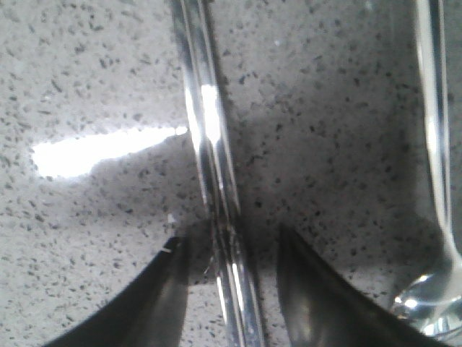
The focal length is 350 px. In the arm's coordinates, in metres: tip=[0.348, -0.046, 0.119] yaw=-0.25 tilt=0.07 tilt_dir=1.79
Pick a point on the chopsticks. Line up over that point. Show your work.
Chopsticks: at (217, 181)
Where the gripper would land: (238, 249)
Offset right in the image ≈ -0.006 m
Offset up in the image ≈ 0.025 m
Image right, in the arm's axes = (cos(yaw), sin(yaw)) = (cos(-0.25), sin(-0.25)) = (0.969, -0.247)
Image up, in the arm's axes = (-sin(yaw), cos(yaw)) = (0.247, 0.969)
Move = offset right × image right + offset up × image up = -0.006 × (0.969, -0.247) + 0.025 × (0.247, 0.969) = (0.000, 0.026) m
Target = tip + move = (0.348, -0.046) + (0.000, 0.026) = (0.348, -0.020) m
Distance to move = √(0.000² + 0.026²) = 0.026 m
Lined up to begin with (within 0.02 m)? 0.026 ≥ 0.02, so no
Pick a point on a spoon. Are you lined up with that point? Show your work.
Spoon: at (437, 181)
Where the gripper would land: (238, 249)
Offset right in the image ≈ 0.065 m
Offset up in the image ≈ 0.023 m
Image right, in the arm's axes = (cos(yaw), sin(yaw)) = (cos(-0.25), sin(-0.25)) = (0.969, -0.247)
Image up, in the arm's axes = (-sin(yaw), cos(yaw)) = (0.247, 0.969)
Move = offset right × image right + offset up × image up = 0.065 × (0.969, -0.247) + 0.023 × (0.247, 0.969) = (0.069, 0.006) m
Target = tip + move = (0.348, -0.046) + (0.069, 0.006) = (0.417, -0.040) m
Distance to move = √(0.069² + 0.006²) = 0.069 m
Lined up (within 0.02 m)? 0.069 ≥ 0.02, so no
